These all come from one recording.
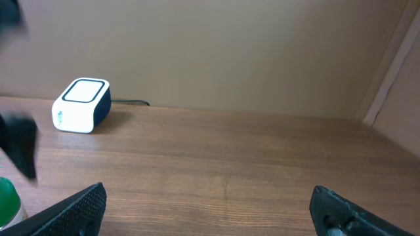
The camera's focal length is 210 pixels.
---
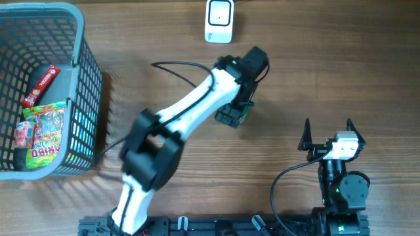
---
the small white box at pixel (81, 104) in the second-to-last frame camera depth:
449 mm.
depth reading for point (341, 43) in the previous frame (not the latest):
572 mm.
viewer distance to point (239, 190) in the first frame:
356 mm.
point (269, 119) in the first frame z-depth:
623 mm.
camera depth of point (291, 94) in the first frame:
633 mm.
